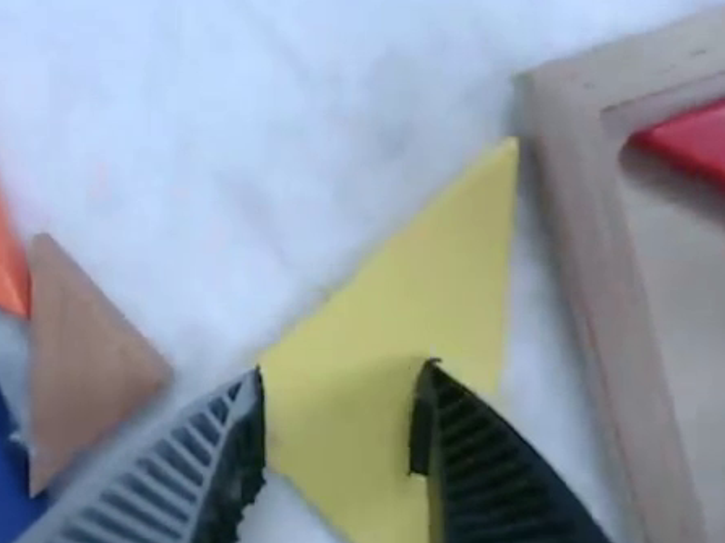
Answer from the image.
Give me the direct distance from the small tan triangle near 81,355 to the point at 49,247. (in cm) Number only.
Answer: 2.0
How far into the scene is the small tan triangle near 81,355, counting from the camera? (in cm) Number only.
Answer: 12.4
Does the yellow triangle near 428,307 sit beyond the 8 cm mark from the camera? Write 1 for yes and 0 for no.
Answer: 1
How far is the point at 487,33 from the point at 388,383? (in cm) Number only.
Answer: 6.3
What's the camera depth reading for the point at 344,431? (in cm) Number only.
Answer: 13.5
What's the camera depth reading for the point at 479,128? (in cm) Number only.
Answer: 12.6
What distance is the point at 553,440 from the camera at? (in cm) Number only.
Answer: 13.7
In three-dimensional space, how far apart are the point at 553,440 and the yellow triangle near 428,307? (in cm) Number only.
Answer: 3.4
